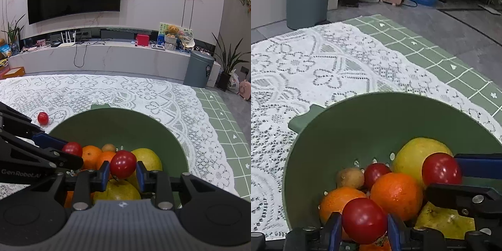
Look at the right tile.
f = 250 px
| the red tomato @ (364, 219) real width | 0.026 m |
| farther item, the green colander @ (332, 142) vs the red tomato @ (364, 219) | the green colander |
